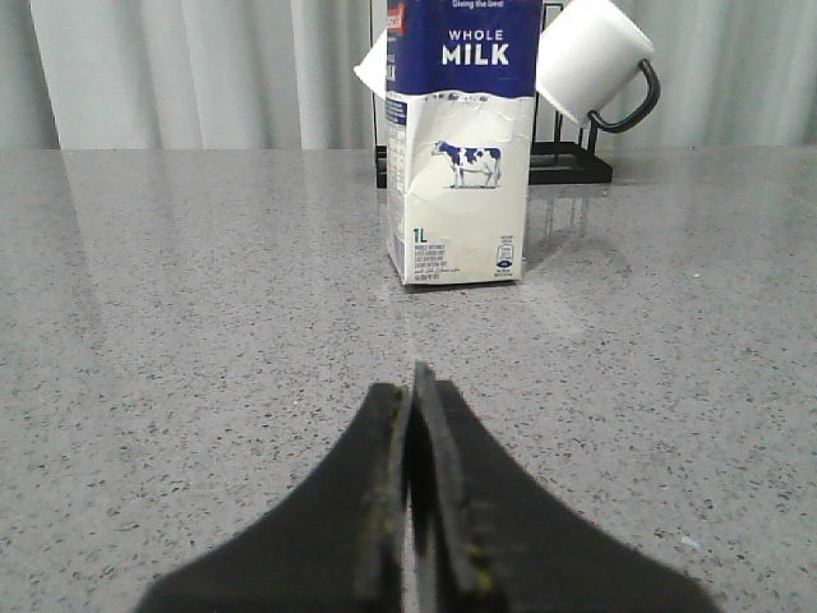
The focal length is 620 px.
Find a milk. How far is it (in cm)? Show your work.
Pixel: (461, 58)
Endpoints: (389, 140), (529, 143)
Apparent size = √((529 − 389)² + (143 − 140)²) = 140 px
Physical size ≈ 7.9 cm
Distance = focal length × physical size / apparent size = 620 × 7.9 / 140 = 35.0 cm
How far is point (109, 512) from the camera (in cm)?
21.1
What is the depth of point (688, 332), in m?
0.32
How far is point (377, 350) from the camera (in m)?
0.31
